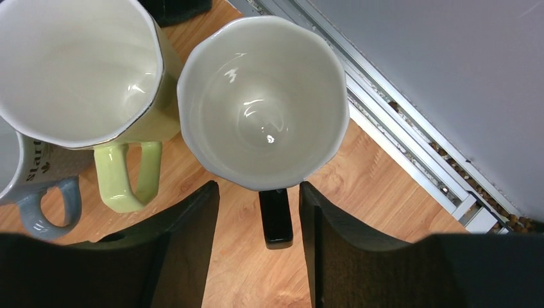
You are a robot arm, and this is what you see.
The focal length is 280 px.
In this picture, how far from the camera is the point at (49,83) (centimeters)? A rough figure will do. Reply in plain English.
From the viewpoint of this photo, the point at (49,83) is 15 cm away.
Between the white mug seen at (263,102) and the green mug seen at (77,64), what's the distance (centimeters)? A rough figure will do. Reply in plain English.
The green mug seen at (77,64) lies at a distance from the white mug seen at (263,102) of about 13 cm.
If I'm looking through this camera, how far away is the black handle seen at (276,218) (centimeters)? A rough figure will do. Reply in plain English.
The depth of the black handle seen at (276,218) is 14 cm.
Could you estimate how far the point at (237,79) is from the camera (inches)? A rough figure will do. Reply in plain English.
The point at (237,79) lies at roughly 5 in from the camera.
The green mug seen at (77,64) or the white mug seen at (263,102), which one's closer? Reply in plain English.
From the camera's viewpoint, the closer of the white mug seen at (263,102) and the green mug seen at (77,64) is the white mug.
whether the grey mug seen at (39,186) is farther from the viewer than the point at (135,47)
no
